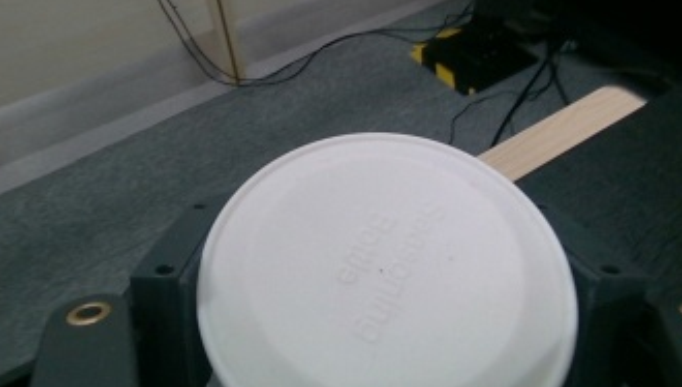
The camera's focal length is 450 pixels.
- pixel of the white lid: (387,282)
- 3D dist point (356,23) to point (277,290): 80 inches
